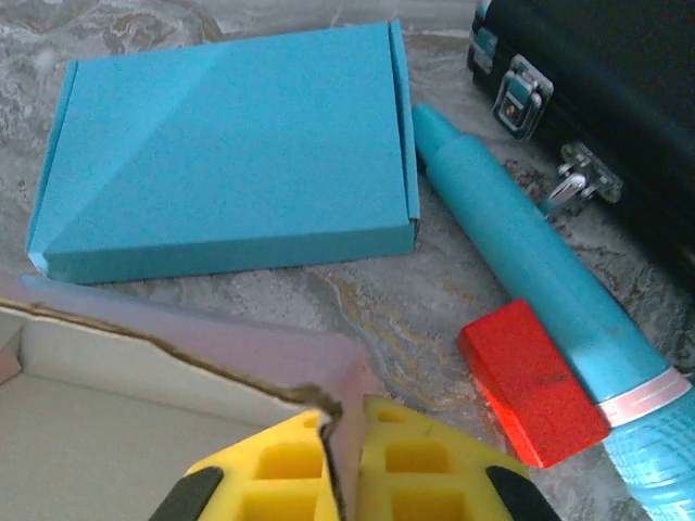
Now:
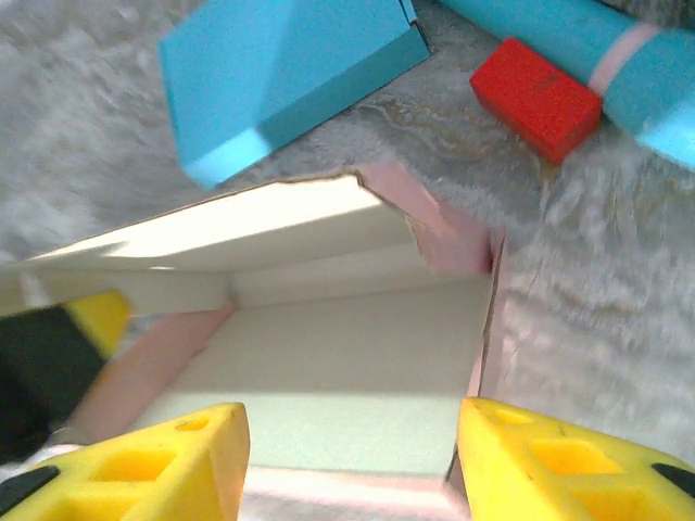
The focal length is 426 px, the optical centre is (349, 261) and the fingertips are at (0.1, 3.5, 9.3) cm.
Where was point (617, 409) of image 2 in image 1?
out of view
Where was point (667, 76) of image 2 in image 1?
out of view
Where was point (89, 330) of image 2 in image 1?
out of view
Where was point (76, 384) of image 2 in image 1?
out of view
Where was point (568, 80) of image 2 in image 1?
[576, 388]
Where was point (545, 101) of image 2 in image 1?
[546, 400]
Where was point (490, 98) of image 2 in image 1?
[479, 357]
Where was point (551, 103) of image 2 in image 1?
[551, 407]
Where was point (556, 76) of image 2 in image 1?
[564, 375]
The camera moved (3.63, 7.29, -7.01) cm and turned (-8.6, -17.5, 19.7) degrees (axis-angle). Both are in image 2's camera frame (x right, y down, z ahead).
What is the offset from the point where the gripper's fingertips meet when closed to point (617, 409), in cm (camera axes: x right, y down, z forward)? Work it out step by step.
Match in image 1: out of view, so can't triangulate
Estimated depth: about 19.9 cm
Right of the camera: about 12.7 cm
Down from the camera: about 7.1 cm
From the fingertips = (right, down, depth) - fingertips = (12.7, 7.1, 19.9) - (0.1, 3.5, 9.3) = (12.6, 3.6, 10.6) cm
Between the fingers? no
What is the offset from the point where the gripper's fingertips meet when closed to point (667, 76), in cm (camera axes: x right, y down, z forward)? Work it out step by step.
Match in image 1: out of view, so can't triangulate
Estimated depth: about 17.1 cm
Right of the camera: about 13.0 cm
Down from the camera: about -7.5 cm
From the fingertips = (right, down, depth) - fingertips = (13.0, -7.5, 17.1) - (0.1, 3.5, 9.3) = (12.9, -11.0, 7.8) cm
Between the fingers? no
